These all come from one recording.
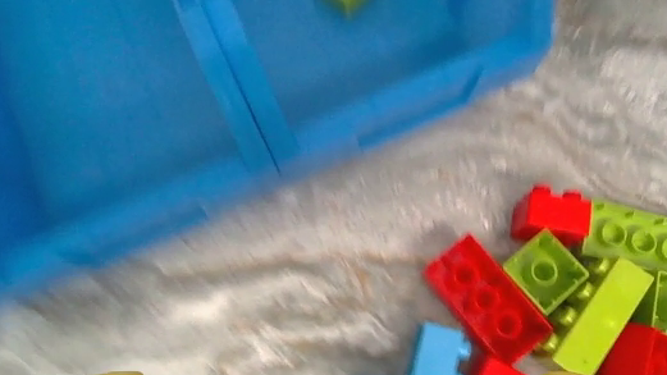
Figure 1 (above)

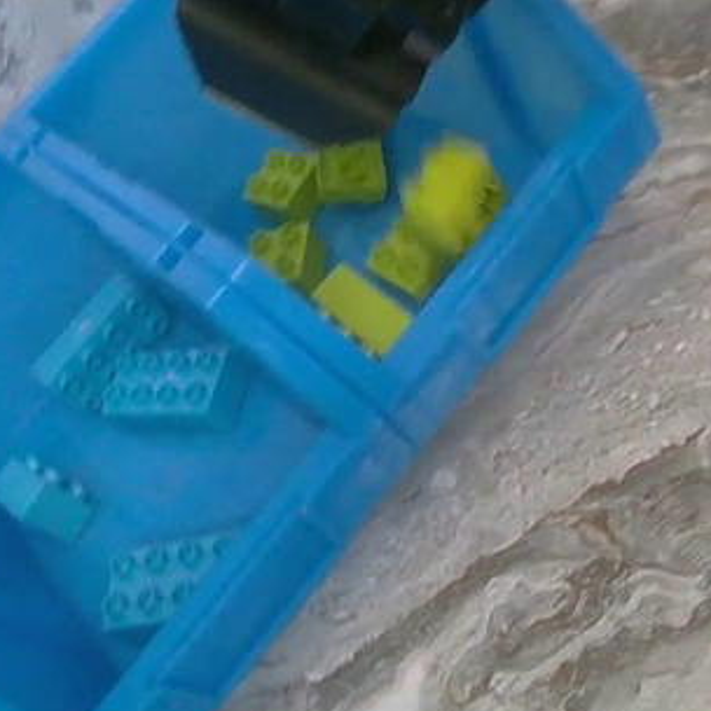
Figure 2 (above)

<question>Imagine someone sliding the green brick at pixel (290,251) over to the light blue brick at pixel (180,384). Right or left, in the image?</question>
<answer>left</answer>
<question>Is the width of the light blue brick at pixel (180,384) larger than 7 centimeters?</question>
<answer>Nope</answer>
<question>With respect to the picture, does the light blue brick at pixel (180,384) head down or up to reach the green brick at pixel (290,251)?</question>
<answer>up</answer>
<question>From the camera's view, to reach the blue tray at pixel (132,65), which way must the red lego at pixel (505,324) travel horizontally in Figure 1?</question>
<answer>left</answer>
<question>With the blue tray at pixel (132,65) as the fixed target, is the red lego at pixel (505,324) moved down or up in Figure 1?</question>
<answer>up</answer>
